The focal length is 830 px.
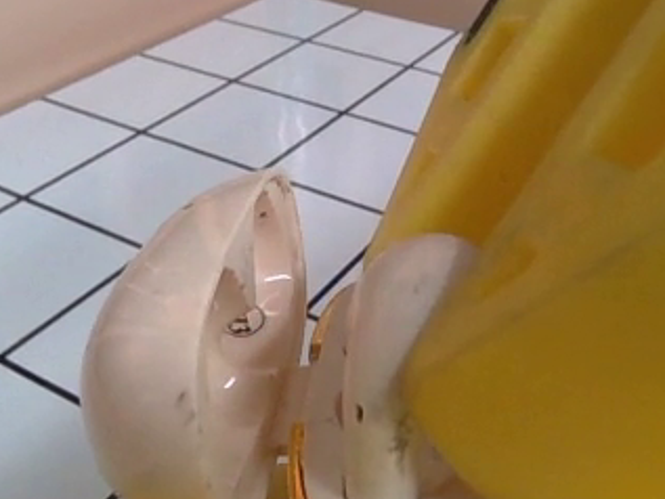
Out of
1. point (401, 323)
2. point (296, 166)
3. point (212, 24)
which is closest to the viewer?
point (401, 323)

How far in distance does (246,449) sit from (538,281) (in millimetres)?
34

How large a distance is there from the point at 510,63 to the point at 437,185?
0.043 ft

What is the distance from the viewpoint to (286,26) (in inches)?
29.11

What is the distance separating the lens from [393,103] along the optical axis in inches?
24.03

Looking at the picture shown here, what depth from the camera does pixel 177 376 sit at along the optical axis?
63 mm

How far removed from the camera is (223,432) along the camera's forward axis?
7.0 cm

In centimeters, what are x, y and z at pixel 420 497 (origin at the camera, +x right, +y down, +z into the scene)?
(0.7, 2.0, 6.8)

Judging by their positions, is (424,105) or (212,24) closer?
(424,105)

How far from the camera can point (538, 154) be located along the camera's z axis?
7.5cm

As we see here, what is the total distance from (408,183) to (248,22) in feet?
2.274

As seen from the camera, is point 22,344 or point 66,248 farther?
point 66,248

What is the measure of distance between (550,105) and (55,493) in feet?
1.001

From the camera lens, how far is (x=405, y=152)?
55.1 centimetres

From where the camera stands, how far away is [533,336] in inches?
1.98

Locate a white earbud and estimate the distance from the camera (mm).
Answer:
[393, 380], 65 mm

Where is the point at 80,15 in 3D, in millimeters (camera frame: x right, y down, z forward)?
(-203, -190, 678)

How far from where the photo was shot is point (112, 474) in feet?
0.219
